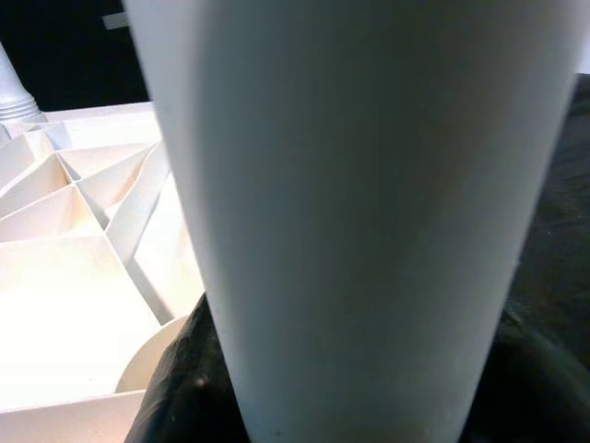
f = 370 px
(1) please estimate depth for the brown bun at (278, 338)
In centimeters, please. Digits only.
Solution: Not found
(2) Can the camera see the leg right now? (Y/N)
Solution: Y
